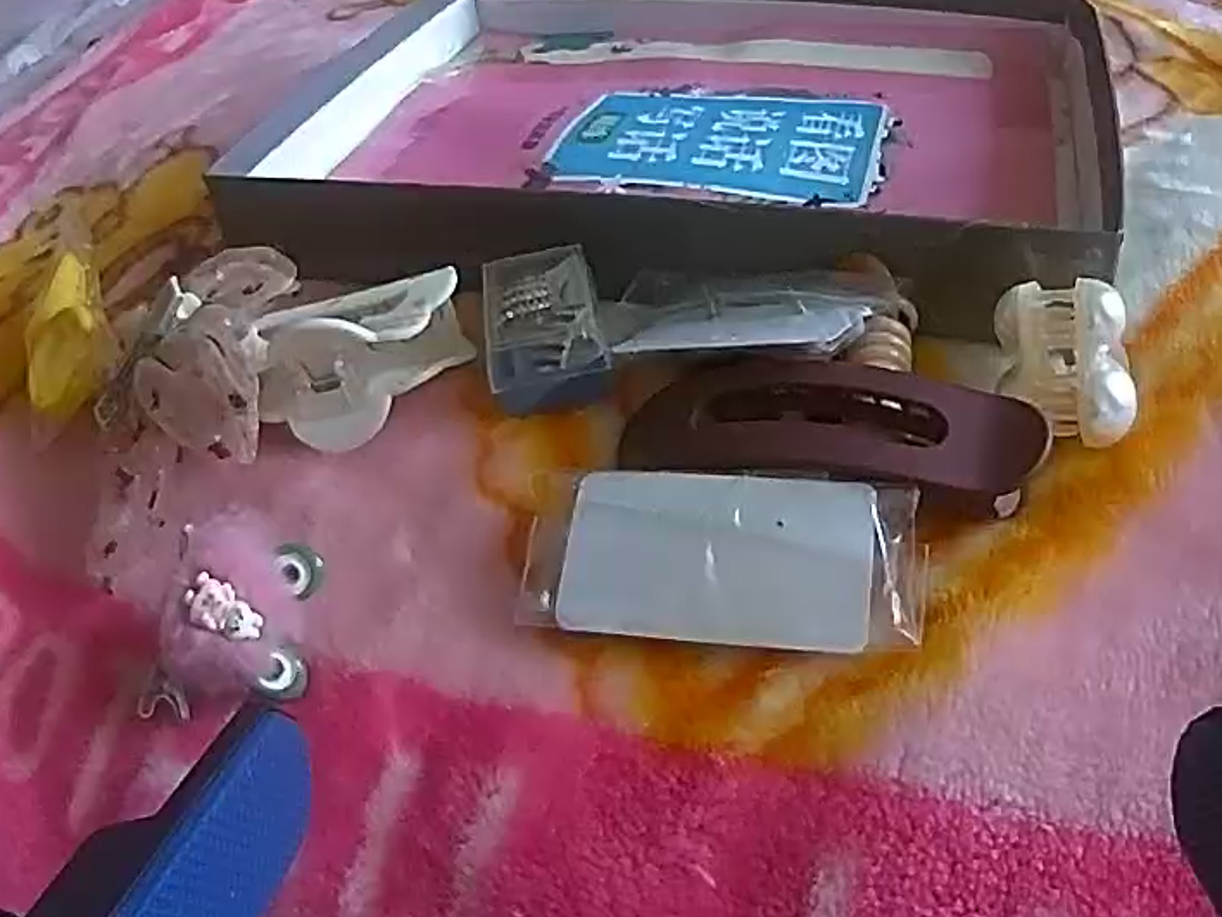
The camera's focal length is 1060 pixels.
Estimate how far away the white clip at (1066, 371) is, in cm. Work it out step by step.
Physical size ≈ 3.7 cm
Opposite edges: (1059, 289), (1072, 434)
Size in the image = √((1072 − 1059)² + (434 − 289)²) = 146 px
Depth = focal length × physical size ÷ size in the image = 1060 × 3.7 ÷ 146 = 26.9 cm
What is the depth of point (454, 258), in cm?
32.3
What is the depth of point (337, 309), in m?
0.286
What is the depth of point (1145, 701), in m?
0.210
